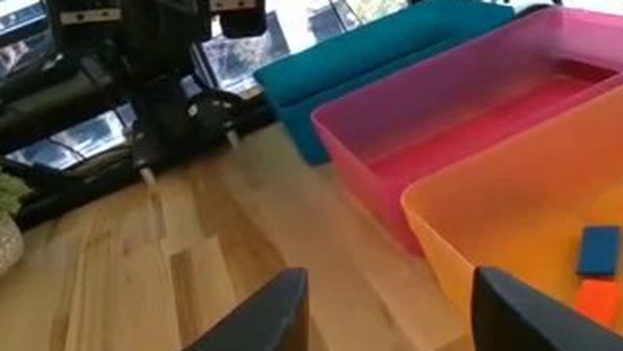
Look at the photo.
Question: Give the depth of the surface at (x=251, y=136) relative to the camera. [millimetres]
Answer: The depth is 748 mm.

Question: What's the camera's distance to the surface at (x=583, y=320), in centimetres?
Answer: Roughly 8.2 cm from the viewpoint.

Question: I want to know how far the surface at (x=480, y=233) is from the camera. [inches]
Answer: The surface at (x=480, y=233) sits about 15.7 in away.

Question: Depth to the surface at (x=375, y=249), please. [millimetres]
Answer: Roughly 449 mm.

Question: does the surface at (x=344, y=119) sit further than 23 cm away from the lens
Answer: yes

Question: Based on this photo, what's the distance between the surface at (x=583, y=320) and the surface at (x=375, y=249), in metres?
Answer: Close to 0.369 m.

